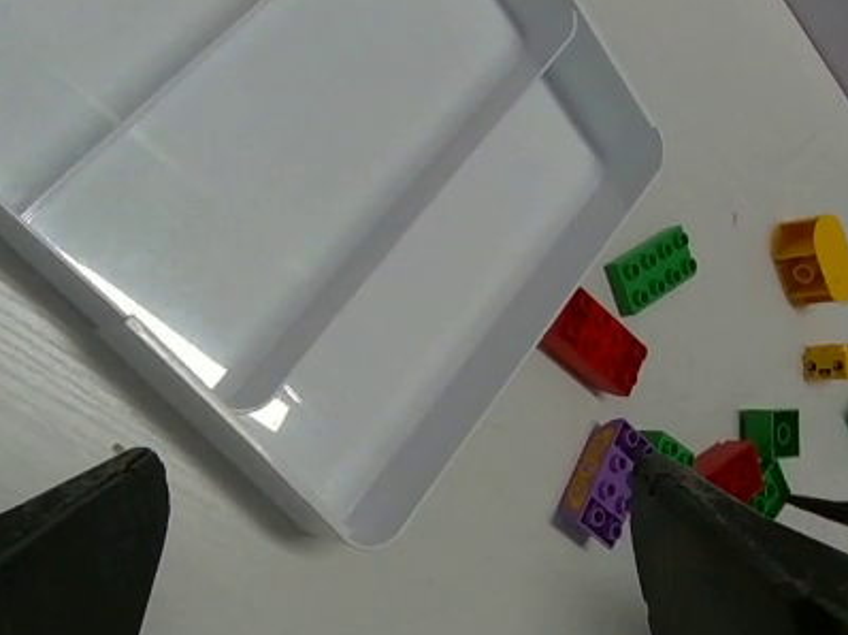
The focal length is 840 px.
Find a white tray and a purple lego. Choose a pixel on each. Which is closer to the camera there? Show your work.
White tray: at (320, 177), depth ≈ 36.4 cm
Purple lego: at (595, 506), depth ≈ 43.3 cm
Comparison: 36.4 < 43.3
Closer: white tray
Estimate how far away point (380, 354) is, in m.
0.382
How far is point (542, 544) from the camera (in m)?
0.438
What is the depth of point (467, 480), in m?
0.410
